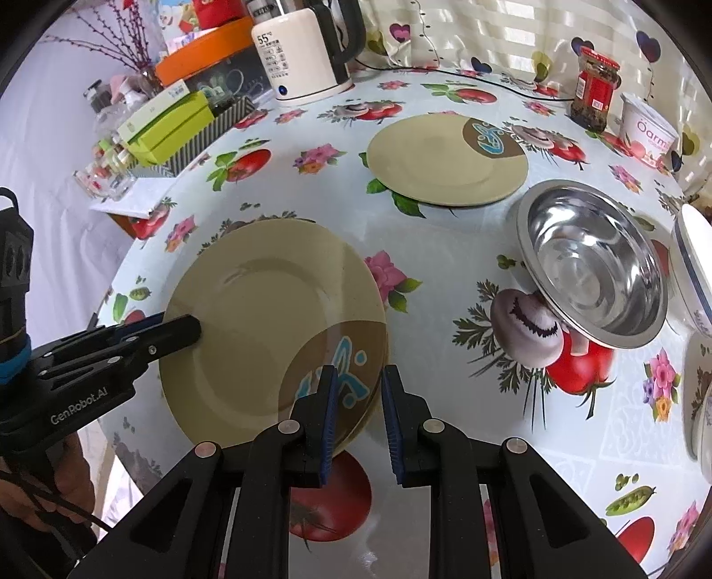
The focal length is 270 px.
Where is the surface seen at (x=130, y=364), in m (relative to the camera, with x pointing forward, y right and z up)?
(0.091, -0.102, -0.028)

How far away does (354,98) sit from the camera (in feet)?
1.12

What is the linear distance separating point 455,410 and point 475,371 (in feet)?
0.08

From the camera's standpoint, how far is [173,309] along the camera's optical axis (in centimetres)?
15.7

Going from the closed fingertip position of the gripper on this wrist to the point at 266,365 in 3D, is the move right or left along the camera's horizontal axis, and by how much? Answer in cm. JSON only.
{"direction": "left", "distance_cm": 5.1}

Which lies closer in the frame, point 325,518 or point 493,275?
point 325,518

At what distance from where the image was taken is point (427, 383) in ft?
0.47

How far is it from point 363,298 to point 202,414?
0.12 meters

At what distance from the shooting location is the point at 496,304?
0.16m

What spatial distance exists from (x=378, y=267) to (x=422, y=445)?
132mm

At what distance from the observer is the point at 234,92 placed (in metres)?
0.42

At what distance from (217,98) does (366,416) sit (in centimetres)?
60.7

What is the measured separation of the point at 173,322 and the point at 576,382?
0.24m

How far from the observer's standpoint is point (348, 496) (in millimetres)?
124

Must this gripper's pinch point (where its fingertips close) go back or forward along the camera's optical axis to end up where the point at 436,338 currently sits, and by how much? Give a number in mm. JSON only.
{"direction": "forward", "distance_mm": 26}

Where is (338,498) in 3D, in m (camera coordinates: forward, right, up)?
(0.125, -0.010, -0.109)

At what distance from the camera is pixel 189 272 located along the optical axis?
0.525ft

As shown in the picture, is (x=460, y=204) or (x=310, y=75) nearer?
(x=460, y=204)

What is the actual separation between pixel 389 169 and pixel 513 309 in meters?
0.15

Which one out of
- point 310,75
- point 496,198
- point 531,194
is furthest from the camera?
point 310,75

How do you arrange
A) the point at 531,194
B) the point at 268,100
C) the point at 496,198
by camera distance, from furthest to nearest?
1. the point at 268,100
2. the point at 496,198
3. the point at 531,194

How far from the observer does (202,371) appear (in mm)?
149

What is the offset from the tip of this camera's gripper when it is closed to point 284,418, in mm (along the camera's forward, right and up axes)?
(1, -38, -24)

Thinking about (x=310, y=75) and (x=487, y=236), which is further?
(x=310, y=75)

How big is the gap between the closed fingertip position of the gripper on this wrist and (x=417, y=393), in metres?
0.04

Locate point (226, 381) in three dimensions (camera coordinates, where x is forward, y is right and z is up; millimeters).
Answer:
(145, -77, -47)

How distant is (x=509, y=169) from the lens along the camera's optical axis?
7.34 inches
